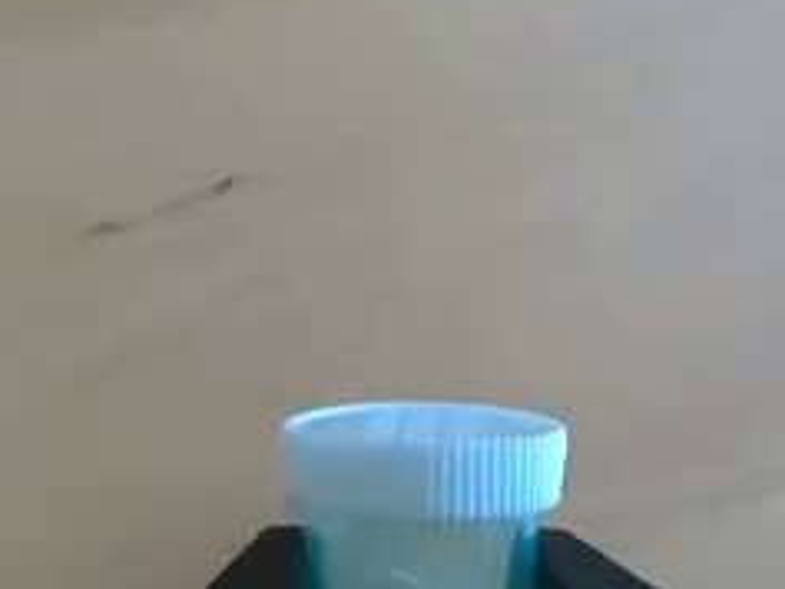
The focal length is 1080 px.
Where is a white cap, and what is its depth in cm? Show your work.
Position in the image: (432, 461)
Edges: (284, 453), (566, 468)
Apparent size = √((566 - 284)² + (468 - 453)²) = 282 px
Physical size ≈ 2.6 cm
Depth = focal length × physical size / apparent size = 1080 × 2.6 / 282 = 10.0 cm
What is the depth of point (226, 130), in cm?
14.7
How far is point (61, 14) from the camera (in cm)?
14.6
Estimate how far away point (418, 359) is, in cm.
14.7
